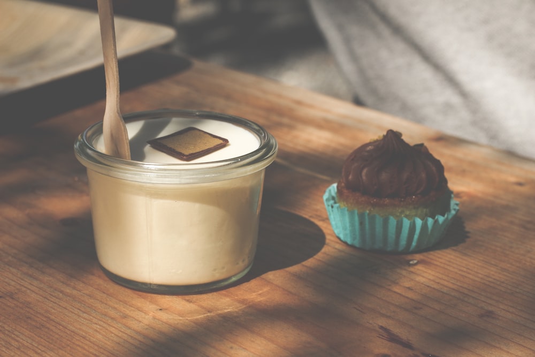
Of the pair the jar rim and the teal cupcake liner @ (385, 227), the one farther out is the teal cupcake liner.
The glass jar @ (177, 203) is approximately 10 centimetres in width.
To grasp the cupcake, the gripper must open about 6 centimetres.
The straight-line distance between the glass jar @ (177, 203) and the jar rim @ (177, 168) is 2 centimetres.
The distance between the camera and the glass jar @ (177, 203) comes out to 48 centimetres.
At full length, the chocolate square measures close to 4 centimetres.
